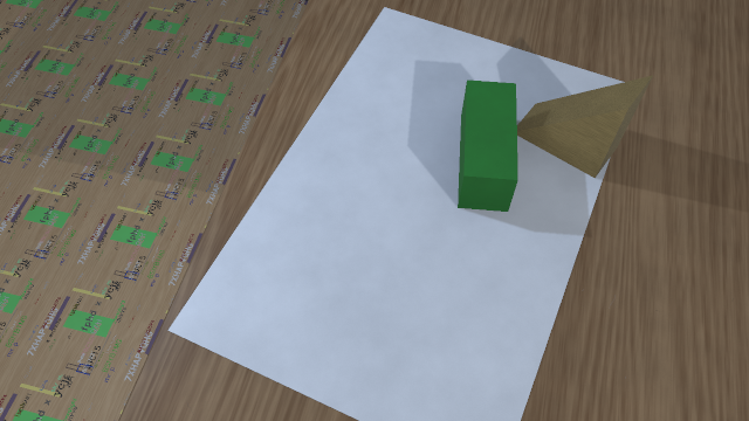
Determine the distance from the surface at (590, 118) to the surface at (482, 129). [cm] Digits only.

9.1

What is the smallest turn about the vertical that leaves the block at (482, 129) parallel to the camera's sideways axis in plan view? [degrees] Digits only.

84

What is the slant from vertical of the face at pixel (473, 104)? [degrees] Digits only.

90

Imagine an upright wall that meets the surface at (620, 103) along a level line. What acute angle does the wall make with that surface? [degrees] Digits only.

43

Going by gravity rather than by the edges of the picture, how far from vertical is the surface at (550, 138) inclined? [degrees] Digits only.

0

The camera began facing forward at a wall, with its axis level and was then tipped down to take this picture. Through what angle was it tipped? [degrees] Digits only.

58

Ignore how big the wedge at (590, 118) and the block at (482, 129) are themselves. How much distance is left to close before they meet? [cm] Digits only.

0.4

